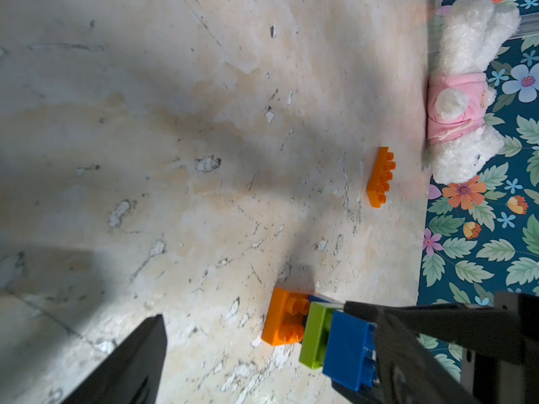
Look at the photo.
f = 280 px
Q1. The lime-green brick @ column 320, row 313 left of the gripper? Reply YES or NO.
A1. NO

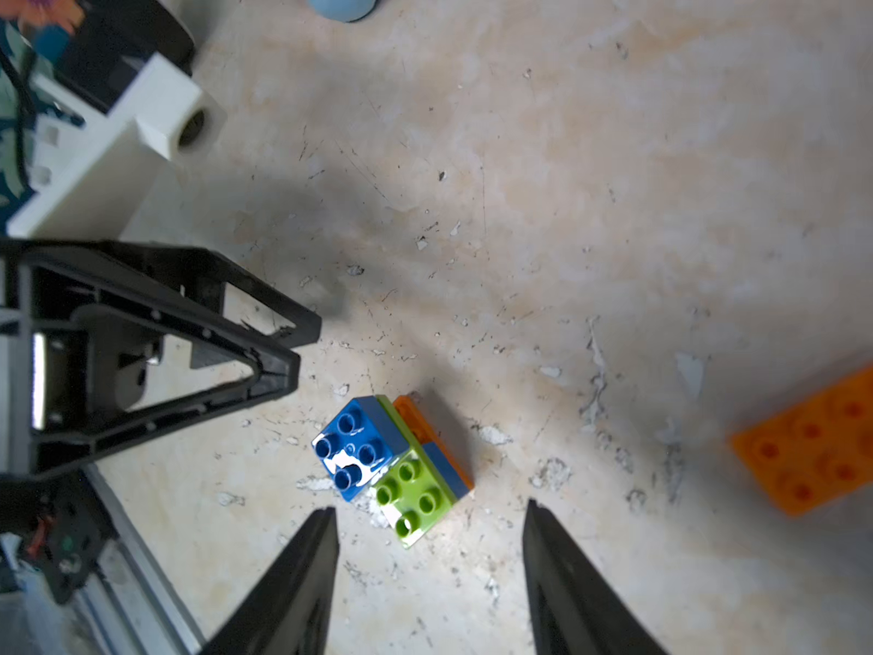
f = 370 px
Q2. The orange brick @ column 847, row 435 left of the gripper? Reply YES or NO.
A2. NO

